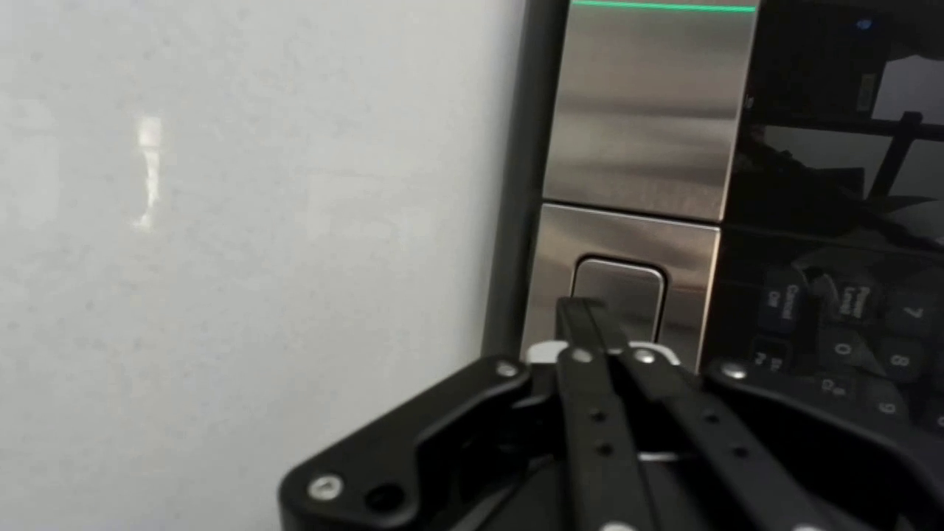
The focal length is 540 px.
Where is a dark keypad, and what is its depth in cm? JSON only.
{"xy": [785, 285], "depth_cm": 17.4}
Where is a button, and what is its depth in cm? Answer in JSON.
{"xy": [771, 352], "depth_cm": 17.7}
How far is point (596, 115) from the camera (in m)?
0.181
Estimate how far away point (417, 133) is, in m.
0.139
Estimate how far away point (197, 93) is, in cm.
7.7
